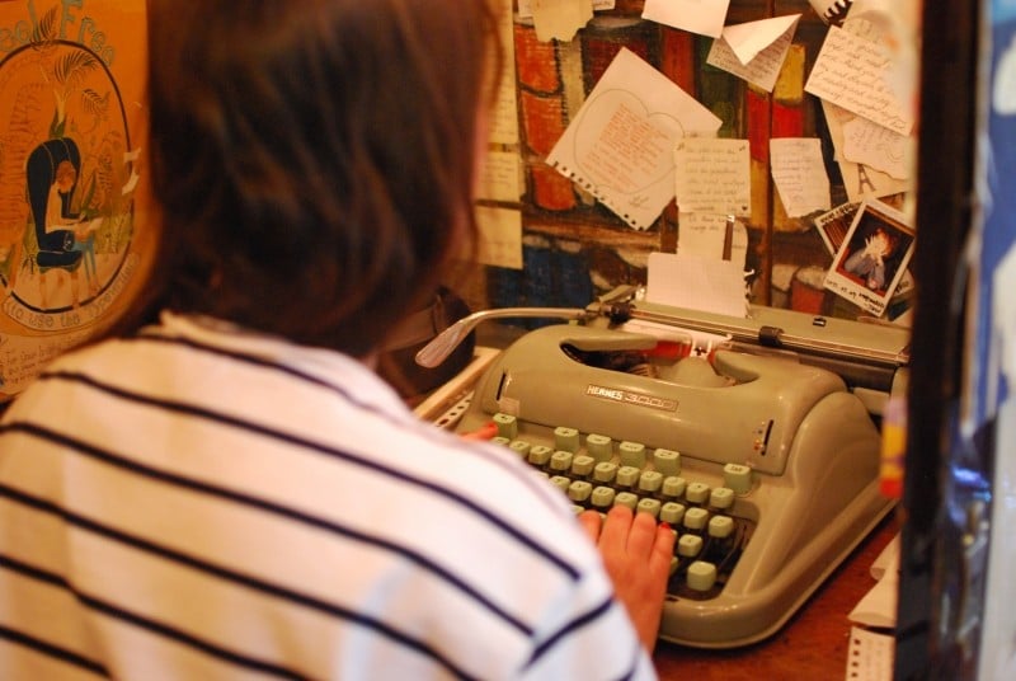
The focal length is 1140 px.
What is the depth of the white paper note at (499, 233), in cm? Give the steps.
Opposite edges: (500, 206), (500, 267)
Actual span: about 9.7 cm
Span in the image = 267 - 206 = 61 px
Distance = focal length * actual span / span in the image = 1140 * 9.7 / 61 = 181.3 cm
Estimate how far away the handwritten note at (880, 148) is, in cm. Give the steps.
Opposite edges: (842, 134), (911, 160)
Actual span: about 9.3 cm
Span in the image = sqrt((911 - 842)^2 + (160 - 134)^2) = 74 px
Distance = focal length * actual span / span in the image = 1140 * 9.3 / 74 = 143.3 cm
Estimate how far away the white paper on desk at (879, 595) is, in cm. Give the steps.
Opposite edges: (895, 537), (887, 629)
Actual span: about 8.8 cm
Span in the image = sqrt((895 - 887)^2 + (629 - 537)^2) = 92 px
Distance = focal length * actual span / span in the image = 1140 * 8.8 / 92 = 109.0 cm
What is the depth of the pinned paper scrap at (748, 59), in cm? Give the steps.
Opposite edges: (798, 14), (767, 93)
Actual span: about 11.1 cm
Span in the image = sqrt((798 - 767)^2 + (93 - 14)^2) = 85 px
Distance = focal length * actual span / span in the image = 1140 * 11.1 / 85 = 148.9 cm
